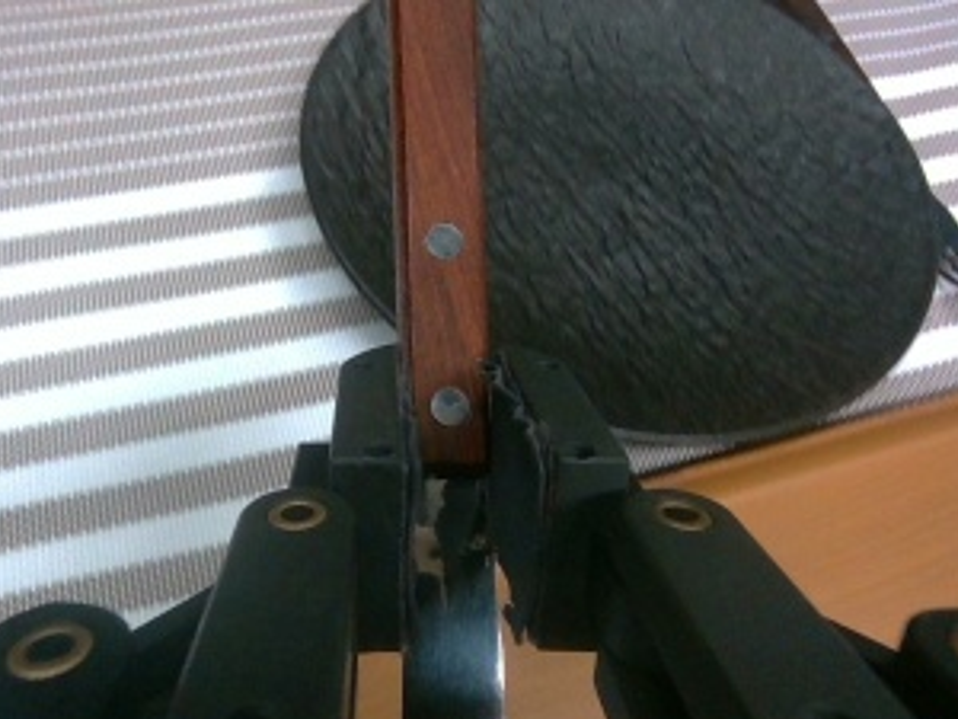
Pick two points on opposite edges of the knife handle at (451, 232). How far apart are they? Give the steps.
Real size ≈ 1.2 cm
Opposite edges: (397, 234), (483, 231)
Apparent size = sqrt((483 - 397)^2 + (234 - 231)^2) = 86 px
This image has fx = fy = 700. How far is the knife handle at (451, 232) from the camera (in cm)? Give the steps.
Distance from the camera = focal length * real size / apparent size = 700 * 1.2 / 86 = 9.8 cm
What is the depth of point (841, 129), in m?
0.247
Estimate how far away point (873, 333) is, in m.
0.205
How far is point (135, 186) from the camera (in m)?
0.234
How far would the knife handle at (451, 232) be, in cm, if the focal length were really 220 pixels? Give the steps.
Distance from the camera = focal length * real size / apparent size = 220 * 1.2 / 86 = 3.1 cm
